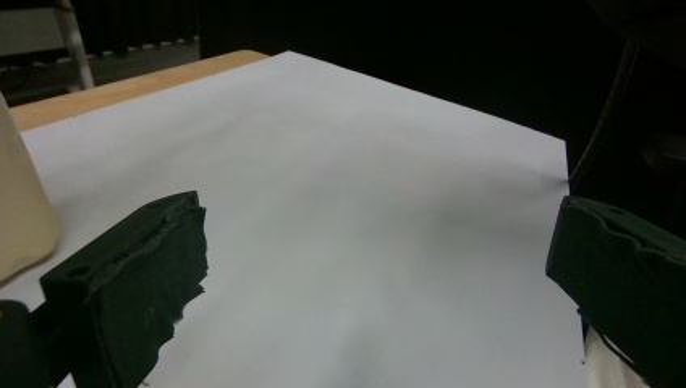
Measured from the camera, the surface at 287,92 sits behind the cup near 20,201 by 31.4 centimeters.
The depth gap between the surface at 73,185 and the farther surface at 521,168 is 15.4 centimeters.
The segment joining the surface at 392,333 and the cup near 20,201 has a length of 22.9 centimeters.
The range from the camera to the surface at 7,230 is 19.4 centimeters.
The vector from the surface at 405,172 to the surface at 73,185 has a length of 30.6 centimeters.
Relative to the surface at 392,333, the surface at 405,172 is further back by 16.2 centimeters.
